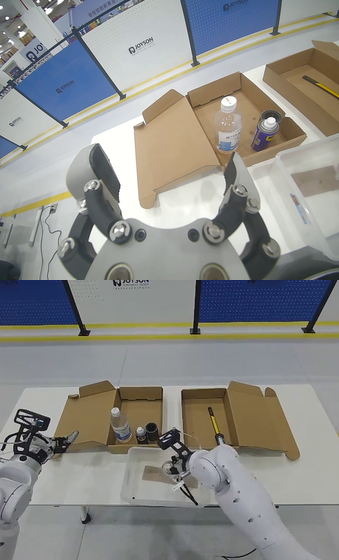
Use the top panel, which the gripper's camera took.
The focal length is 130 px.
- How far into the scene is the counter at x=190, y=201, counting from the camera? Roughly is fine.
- Looks like 35 cm.
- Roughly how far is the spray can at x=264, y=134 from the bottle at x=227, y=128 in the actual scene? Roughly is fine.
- Estimated: 9 cm.
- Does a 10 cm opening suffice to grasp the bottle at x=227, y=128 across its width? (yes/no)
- yes
